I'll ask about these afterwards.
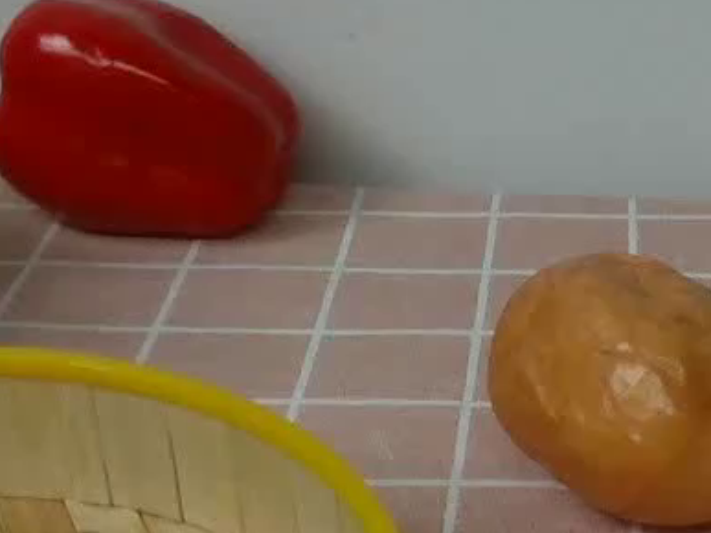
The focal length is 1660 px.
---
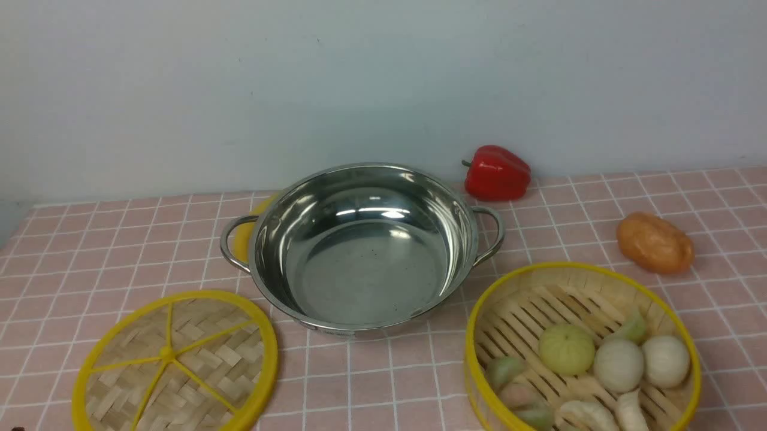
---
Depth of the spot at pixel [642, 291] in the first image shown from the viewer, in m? 0.404 metres
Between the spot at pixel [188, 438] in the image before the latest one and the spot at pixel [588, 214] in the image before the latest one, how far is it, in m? 0.235 metres
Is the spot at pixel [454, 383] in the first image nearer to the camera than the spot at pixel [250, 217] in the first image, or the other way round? the spot at pixel [454, 383] in the first image
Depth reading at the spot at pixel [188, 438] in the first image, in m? 0.374 metres
